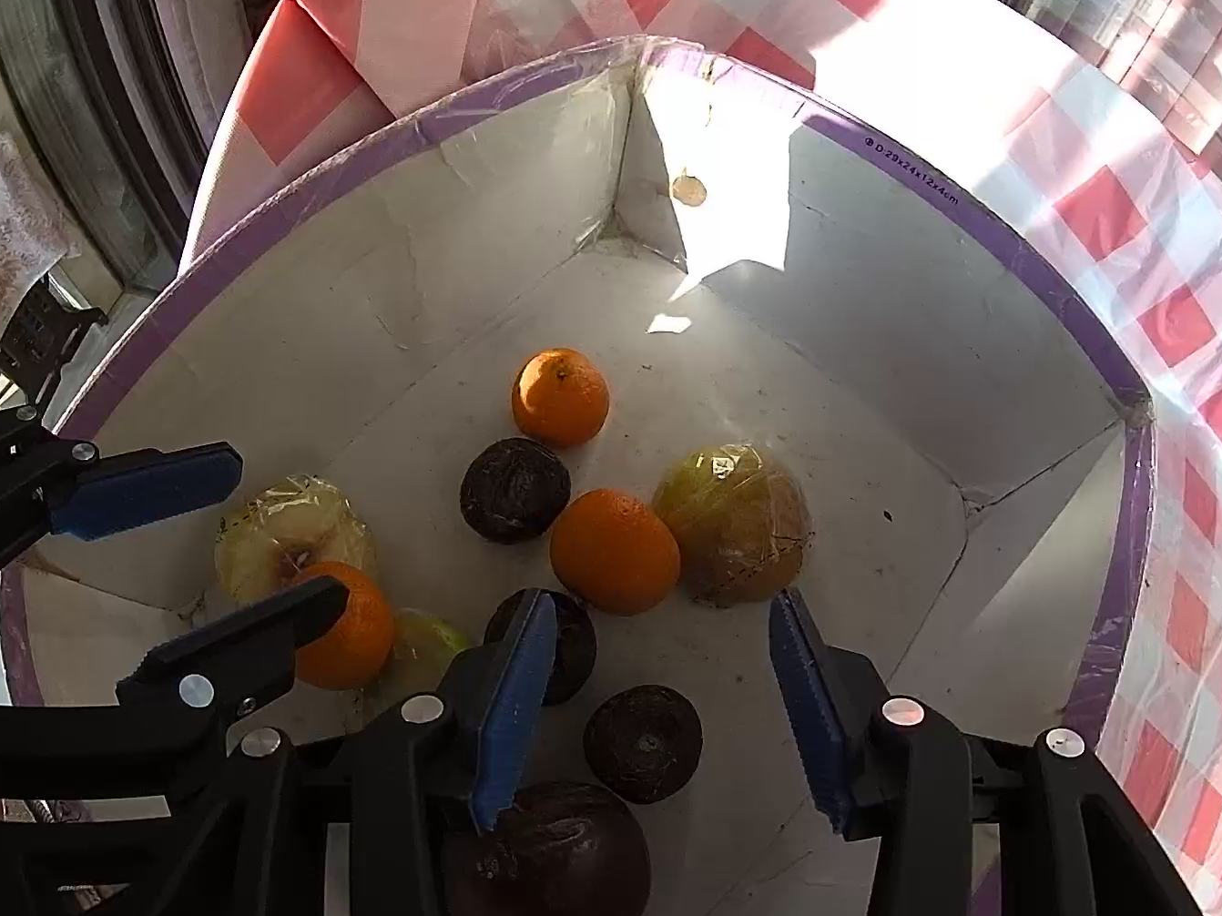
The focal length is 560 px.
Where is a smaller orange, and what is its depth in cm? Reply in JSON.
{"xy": [560, 397], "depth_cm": 20.9}
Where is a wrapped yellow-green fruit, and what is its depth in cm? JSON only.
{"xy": [736, 523], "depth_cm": 19.6}
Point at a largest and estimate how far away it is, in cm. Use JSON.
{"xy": [558, 873], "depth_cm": 12.2}
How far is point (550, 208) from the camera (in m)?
0.228
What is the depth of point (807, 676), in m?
0.084
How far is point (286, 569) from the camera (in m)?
0.165
